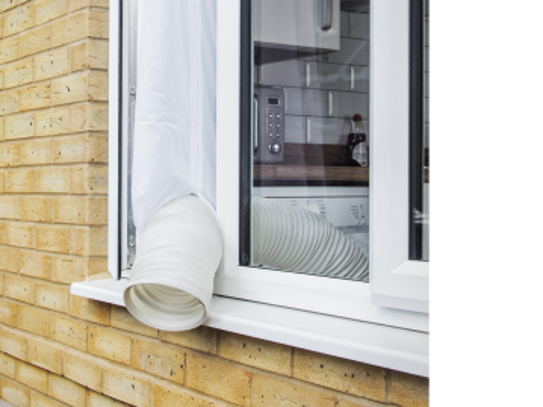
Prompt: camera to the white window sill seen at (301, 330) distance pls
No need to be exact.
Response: 2.1 meters.

